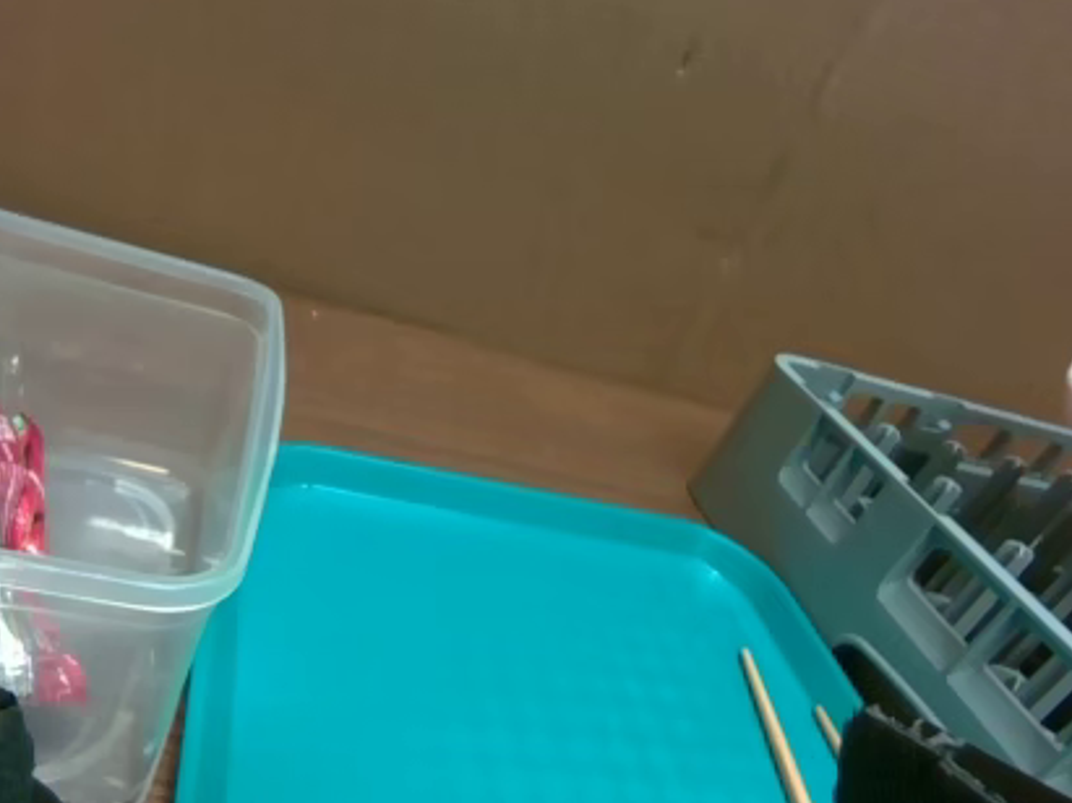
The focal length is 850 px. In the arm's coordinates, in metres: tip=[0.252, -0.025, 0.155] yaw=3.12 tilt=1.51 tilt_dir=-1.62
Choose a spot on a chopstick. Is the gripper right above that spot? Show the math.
Chopstick: at (796, 796)
Where the gripper would land: below the image
Offset right in the image ~ 0.211 m
Offset up in the image ~ 0.158 m
Image right, in the arm's axes = (cos(yaw), sin(yaw)) = (cos(3.12), sin(3.12)) = (-1.000, 0.022)
Image up, in the arm's axes = (-sin(yaw), cos(yaw)) = (-0.022, -1.000)
Move = offset right * image right + offset up * image up = 0.211 * (-1.000, 0.022) + 0.158 * (-0.022, -1.000) = (-0.214, -0.153) m
Target = tip + move = (0.252, -0.025) + (-0.214, -0.153) = (0.038, -0.178) m
Distance to move = sqrt((-0.214)**2 + (-0.153)**2) = 0.263 m
Lined up (within 0.02 m)? 0.263 >= 0.02, so no
